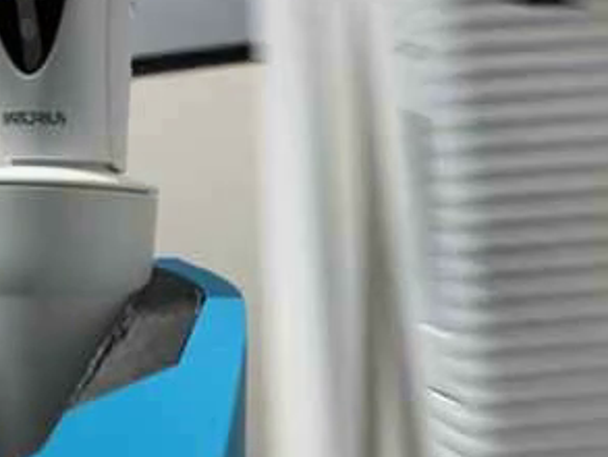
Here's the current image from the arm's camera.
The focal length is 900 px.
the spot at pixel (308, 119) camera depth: 33.4 cm
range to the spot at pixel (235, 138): 93.6 cm
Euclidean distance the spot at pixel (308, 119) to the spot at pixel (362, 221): 5.1 cm
